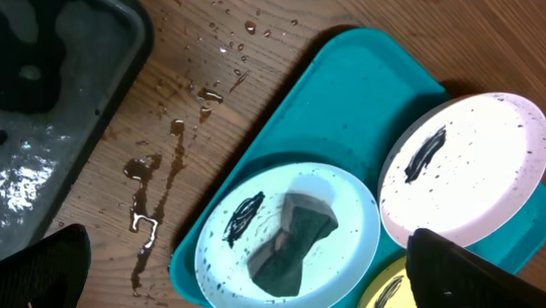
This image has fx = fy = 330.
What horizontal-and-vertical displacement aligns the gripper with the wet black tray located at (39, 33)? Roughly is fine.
left: 14 centimetres; up: 3 centimetres
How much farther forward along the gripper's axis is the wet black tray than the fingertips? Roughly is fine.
16 centimetres
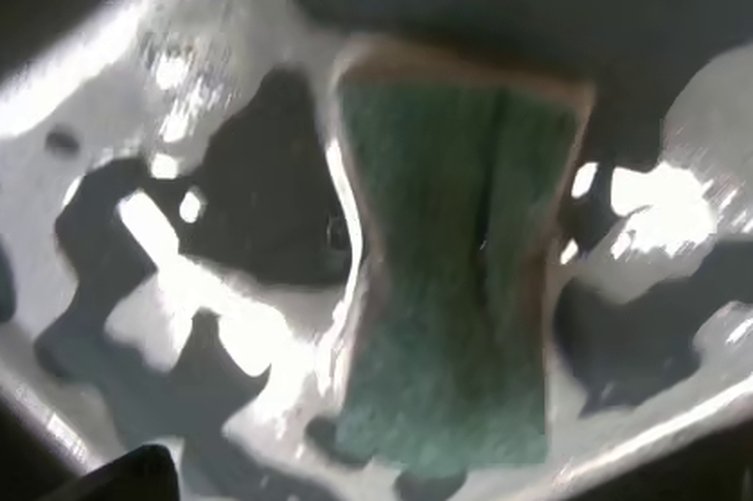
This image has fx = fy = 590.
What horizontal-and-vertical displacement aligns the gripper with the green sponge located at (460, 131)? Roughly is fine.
right: 0 centimetres; up: 5 centimetres
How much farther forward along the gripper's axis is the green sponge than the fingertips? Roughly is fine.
5 centimetres
